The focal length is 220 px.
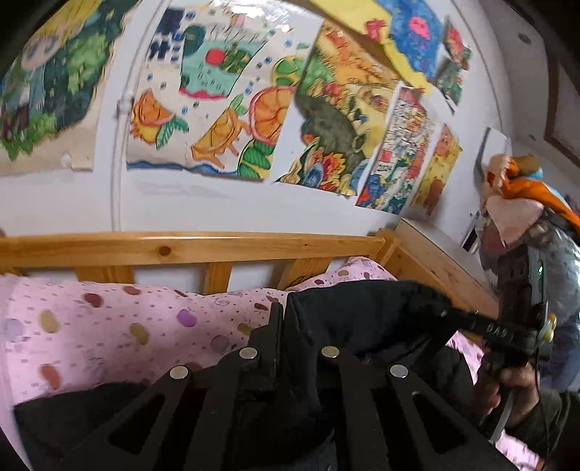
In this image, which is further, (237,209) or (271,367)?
(237,209)

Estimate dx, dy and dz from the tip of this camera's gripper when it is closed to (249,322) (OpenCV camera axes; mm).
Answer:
(-41, 43, 107)

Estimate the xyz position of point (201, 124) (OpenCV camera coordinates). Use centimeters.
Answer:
(-13.2, -19.9, 28.8)

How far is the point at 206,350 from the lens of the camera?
0.187 metres

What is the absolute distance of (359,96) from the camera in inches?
14.61

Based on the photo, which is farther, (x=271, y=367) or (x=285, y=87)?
(x=285, y=87)

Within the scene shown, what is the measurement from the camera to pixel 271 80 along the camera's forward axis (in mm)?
288

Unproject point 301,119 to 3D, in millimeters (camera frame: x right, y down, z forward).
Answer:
(27, -245, 359)

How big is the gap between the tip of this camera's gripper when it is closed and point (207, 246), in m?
0.266

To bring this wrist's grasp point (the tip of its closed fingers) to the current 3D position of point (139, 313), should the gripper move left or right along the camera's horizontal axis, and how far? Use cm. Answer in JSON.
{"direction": "left", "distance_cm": 13.1}

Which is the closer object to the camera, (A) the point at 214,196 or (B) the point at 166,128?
(B) the point at 166,128

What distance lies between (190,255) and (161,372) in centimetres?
22.9

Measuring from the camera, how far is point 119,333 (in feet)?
0.449

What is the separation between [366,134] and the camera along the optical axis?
1.446 feet

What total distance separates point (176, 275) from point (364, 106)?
20.78 inches

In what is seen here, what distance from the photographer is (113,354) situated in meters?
0.123

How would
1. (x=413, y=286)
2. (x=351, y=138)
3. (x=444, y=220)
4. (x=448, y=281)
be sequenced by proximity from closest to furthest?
(x=413, y=286) < (x=351, y=138) < (x=448, y=281) < (x=444, y=220)

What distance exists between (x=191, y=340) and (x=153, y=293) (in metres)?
0.061

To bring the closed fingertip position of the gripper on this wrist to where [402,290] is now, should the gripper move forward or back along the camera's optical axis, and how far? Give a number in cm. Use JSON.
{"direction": "forward", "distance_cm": 5.6}

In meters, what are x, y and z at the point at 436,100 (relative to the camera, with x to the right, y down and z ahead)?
(0.475, -0.482, 0.460)

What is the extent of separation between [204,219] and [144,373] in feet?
0.997

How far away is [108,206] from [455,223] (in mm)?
1658

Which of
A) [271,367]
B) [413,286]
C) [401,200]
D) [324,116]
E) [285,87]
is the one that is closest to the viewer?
[271,367]

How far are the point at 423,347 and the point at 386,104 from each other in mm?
519

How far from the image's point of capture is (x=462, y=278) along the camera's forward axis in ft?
1.575

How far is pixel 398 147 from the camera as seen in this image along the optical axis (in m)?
0.512

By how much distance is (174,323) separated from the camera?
0.184 meters
